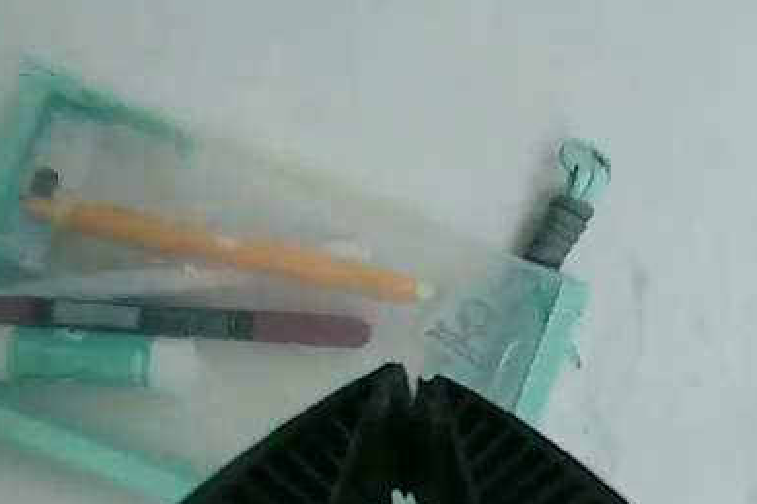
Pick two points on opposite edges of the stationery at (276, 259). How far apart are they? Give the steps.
Real span ~ 15.0 cm
Opposite edges: (27, 206), (427, 291)
Span in pixels = sqrt((427 - 27)**2 + (291 - 206)**2) = 409 px
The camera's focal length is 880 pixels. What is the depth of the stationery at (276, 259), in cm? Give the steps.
Depth = focal length * real span / span in pixels = 880 * 15.0 / 409 = 32.3 cm
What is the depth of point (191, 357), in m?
0.319
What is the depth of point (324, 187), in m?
0.340
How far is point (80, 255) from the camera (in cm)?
32.4
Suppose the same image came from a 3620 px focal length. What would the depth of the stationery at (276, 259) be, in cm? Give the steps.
Depth = focal length * real span / span in pixels = 3620 * 15.0 / 409 = 132.8 cm
